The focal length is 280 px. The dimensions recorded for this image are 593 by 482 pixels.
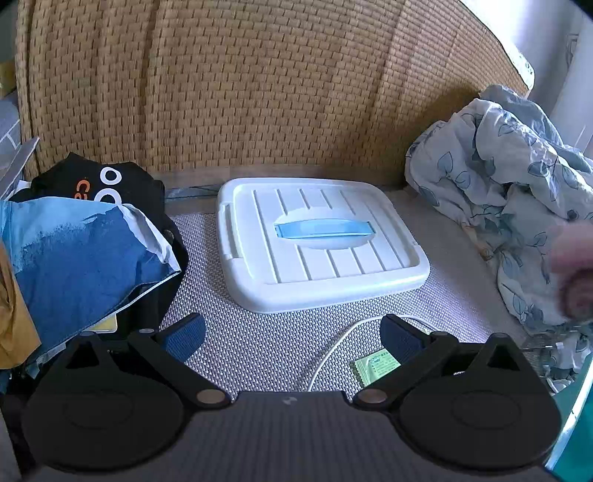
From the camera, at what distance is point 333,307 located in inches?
11.27

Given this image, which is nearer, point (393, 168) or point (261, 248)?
point (261, 248)

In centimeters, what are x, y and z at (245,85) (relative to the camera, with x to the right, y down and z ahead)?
(-6.1, -21.3, 31.2)

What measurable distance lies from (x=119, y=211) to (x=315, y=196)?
25.5 centimetres

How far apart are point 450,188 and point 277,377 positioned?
38.1 centimetres

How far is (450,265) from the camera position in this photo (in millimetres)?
368

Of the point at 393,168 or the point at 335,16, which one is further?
the point at 393,168

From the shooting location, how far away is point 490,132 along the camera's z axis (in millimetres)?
310

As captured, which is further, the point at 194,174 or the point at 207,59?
the point at 194,174

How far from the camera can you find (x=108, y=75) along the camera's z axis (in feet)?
0.74

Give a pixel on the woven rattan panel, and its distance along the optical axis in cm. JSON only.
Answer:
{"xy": [258, 85], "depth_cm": 31.8}

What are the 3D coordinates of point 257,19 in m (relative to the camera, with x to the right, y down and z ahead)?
(-0.043, -0.281, 0.252)

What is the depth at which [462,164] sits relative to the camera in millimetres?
361

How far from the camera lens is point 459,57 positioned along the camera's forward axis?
0.38 m

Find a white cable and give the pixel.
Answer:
(331, 349)

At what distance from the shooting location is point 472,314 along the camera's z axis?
0.32m

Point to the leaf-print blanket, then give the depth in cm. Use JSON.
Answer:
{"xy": [511, 193], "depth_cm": 32.4}

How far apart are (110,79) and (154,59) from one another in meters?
0.06

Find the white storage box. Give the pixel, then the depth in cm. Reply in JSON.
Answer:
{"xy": [319, 237], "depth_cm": 33.5}

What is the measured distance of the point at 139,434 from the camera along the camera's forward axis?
0.136 ft

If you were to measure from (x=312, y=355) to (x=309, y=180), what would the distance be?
0.829 ft
